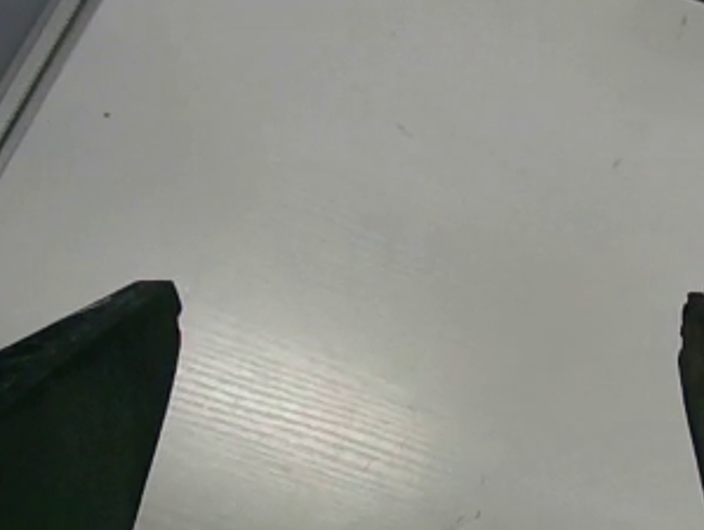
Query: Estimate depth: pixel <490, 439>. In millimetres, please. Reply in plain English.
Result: In camera coordinates, pixel <490, 439> has a depth of 446 millimetres.
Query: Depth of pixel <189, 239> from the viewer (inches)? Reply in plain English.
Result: Measured from the camera, pixel <189, 239> is 18.4 inches away.
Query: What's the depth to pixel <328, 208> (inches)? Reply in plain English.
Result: The camera sees pixel <328, 208> at a depth of 18.7 inches.
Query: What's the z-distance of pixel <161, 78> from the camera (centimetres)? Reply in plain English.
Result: Looking through the camera, pixel <161, 78> is about 49.0 centimetres away.
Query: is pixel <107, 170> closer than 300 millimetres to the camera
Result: No.
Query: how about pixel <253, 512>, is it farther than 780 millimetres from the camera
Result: No.
